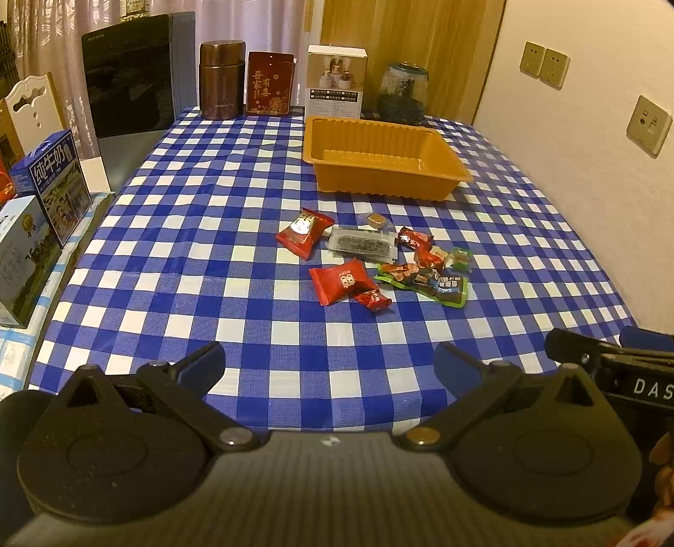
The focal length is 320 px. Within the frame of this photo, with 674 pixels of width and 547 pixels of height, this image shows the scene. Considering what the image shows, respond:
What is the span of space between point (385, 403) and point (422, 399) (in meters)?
0.036

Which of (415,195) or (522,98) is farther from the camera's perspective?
(522,98)

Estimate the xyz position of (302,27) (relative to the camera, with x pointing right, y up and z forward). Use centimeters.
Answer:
(-16.2, 121.1, 122.2)

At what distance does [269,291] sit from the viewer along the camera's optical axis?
1.148 ft

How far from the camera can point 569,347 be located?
0.480 feet

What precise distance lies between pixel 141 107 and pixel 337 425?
1.029m

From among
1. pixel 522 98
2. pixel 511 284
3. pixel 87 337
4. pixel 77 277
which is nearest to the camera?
pixel 87 337

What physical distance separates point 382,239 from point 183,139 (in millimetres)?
496

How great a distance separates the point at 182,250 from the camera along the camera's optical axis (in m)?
0.371

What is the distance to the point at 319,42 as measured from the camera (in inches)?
26.48

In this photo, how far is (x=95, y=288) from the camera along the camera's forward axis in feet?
1.004

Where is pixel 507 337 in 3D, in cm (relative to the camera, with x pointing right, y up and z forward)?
(20.6, -7.8, 34.1)

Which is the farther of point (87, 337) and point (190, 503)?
point (87, 337)

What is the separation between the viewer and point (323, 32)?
650 millimetres

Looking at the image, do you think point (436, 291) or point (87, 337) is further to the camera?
point (436, 291)

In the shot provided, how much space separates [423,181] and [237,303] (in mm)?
340

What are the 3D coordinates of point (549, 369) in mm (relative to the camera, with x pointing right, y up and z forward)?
(256, -116, 310)

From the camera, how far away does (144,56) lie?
644 mm

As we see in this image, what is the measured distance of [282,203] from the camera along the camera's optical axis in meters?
0.470

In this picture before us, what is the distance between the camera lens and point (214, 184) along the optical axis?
1.579 feet

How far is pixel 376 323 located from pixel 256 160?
15.36 inches

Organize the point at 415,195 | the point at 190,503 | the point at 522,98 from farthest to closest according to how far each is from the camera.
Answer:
the point at 522,98 > the point at 415,195 > the point at 190,503

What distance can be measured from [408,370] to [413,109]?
2.231 ft
